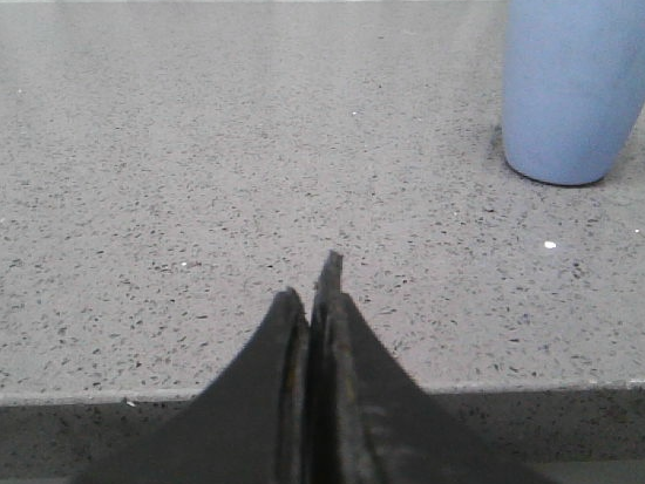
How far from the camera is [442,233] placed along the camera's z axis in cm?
26.6

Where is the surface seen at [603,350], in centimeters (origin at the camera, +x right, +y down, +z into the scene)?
(9.7, 3.7, 20.4)

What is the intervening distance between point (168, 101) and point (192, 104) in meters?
0.020

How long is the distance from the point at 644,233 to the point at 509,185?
67mm

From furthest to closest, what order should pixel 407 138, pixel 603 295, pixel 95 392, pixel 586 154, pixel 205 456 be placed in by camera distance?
pixel 407 138, pixel 586 154, pixel 603 295, pixel 95 392, pixel 205 456

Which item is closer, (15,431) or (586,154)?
(15,431)

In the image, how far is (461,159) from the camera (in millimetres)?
331

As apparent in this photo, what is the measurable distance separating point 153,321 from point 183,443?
0.160 m

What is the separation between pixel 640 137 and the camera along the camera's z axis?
0.359 metres

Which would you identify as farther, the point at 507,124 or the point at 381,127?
the point at 381,127

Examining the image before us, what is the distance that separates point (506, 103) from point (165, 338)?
0.211 metres

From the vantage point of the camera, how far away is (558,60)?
0.861ft

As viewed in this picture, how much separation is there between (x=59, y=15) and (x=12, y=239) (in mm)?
494

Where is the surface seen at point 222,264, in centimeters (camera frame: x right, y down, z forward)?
(-4.3, 0.9, 24.6)

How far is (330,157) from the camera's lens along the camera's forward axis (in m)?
0.333

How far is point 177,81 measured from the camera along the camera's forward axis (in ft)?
1.478

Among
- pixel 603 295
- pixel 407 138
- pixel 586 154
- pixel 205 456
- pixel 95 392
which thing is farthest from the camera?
pixel 407 138

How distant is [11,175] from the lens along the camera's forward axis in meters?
0.315

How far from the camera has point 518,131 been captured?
30.1cm

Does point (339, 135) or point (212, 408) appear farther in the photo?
point (339, 135)

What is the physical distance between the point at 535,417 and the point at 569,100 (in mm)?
154

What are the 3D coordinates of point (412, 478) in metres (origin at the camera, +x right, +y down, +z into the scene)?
(0.009, 0.023, 0.059)

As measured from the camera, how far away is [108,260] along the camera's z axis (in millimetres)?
248
